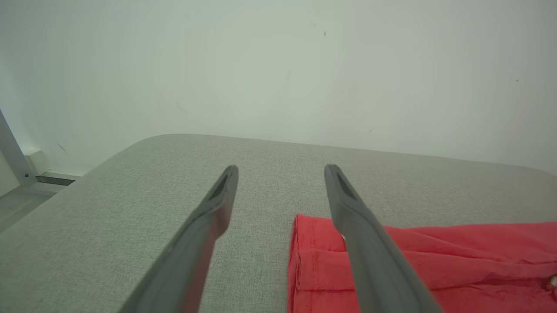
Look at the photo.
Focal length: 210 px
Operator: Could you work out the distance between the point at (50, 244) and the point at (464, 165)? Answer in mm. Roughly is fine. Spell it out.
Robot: seven hundred five millimetres
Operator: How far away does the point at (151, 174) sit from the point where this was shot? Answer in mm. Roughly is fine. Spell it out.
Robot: three hundred thirty-three millimetres
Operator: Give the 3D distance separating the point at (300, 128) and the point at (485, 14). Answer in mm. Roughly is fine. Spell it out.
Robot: five hundred forty-eight millimetres
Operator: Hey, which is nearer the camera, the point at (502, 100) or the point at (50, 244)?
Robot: the point at (50, 244)
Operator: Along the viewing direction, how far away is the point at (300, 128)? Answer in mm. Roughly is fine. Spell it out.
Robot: six hundred forty-nine millimetres
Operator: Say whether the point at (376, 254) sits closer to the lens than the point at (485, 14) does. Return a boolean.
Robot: true
